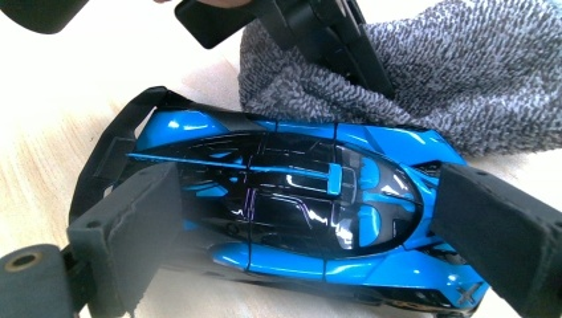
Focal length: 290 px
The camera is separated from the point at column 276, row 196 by 9 centimeters.
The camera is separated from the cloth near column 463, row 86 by 12 centimeters.
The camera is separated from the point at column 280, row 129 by 12 centimeters.
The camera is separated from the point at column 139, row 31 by 20 centimeters.
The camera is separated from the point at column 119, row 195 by 7 centimeters.
